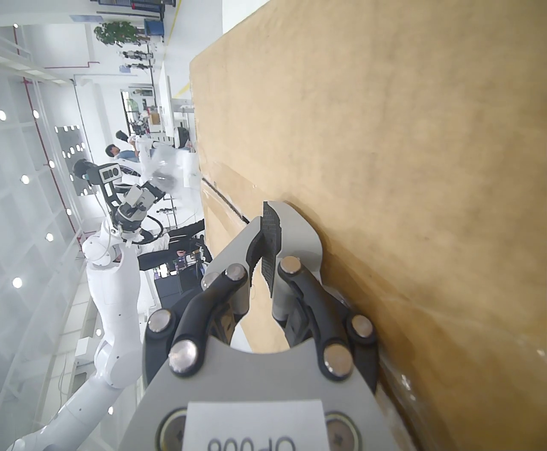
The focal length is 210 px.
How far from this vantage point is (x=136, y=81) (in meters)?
5.324

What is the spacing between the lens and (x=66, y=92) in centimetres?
487.6

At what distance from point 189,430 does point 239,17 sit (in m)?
0.587

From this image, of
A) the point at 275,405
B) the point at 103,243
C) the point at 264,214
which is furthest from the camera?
the point at 103,243

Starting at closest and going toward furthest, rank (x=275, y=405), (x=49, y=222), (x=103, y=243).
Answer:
(x=275, y=405)
(x=103, y=243)
(x=49, y=222)

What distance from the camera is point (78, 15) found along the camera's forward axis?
3438 millimetres

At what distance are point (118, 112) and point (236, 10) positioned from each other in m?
6.925

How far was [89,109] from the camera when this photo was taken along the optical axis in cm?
516.4

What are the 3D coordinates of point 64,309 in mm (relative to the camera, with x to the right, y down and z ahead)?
(-5208, 2351, 4997)

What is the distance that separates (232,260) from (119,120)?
24.047 ft

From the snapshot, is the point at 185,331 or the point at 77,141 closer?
the point at 185,331

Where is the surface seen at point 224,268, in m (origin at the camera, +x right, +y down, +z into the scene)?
(-0.018, 0.021, 0.088)

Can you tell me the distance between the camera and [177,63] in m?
3.793

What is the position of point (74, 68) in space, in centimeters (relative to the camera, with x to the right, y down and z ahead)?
(-472.9, -376.3, 462.4)

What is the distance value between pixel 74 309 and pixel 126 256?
7010 mm

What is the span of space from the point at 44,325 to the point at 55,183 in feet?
12.040

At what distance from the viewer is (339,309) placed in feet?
0.253

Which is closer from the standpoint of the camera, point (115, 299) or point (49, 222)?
point (115, 299)

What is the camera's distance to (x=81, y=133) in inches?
209.71

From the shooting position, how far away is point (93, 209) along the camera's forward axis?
6.003 meters

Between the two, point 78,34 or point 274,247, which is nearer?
point 274,247

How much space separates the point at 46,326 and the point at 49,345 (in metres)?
0.436

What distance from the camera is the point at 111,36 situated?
13.006 feet
